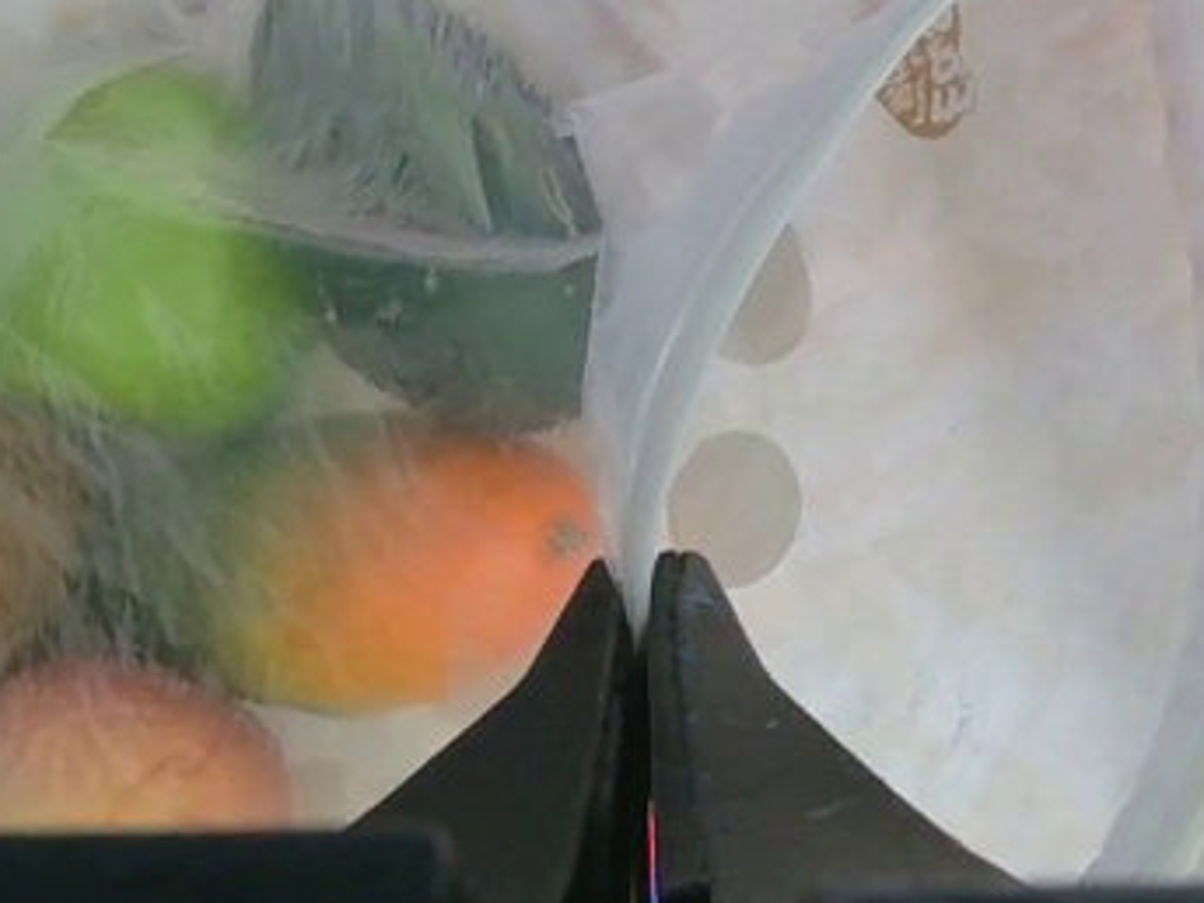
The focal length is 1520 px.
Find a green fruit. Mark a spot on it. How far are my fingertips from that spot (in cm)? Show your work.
Where the fingertips would meet: at (651, 589), depth ≈ 14.9 cm
Green fruit: at (138, 323), depth ≈ 27.7 cm
Ahead = object depth - fingertip depth = 27.7 - 14.9 = 12.8 cm
Right of the fingertips ≈ -9.4 cm
Down from the fingertips ≈ -3.2 cm
Straight-line distance = sqrt(ahead^2 + right^2 + down^2) = sqrt(12.8^2 + (-9.4)^2 + (-3.2)^2) = 16.2 cm
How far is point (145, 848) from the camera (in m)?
0.034
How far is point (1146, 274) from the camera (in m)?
0.479
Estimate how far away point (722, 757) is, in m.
0.093
